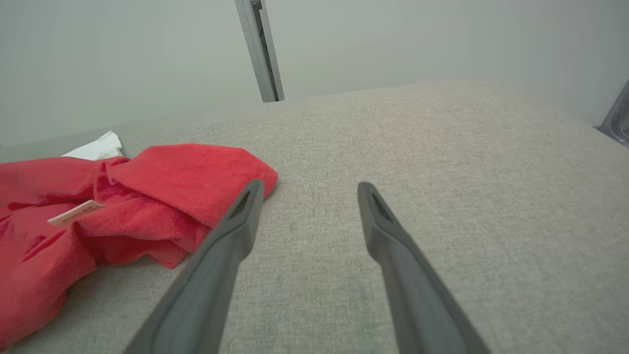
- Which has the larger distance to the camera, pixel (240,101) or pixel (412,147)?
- Pixel (240,101).
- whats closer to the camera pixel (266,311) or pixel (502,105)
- Pixel (266,311).
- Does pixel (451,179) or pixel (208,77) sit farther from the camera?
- Pixel (208,77).
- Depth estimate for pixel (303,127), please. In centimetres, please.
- 29.1 cm.
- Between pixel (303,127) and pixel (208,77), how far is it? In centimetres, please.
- 48.0 cm.
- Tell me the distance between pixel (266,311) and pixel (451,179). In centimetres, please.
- 16.9 cm.
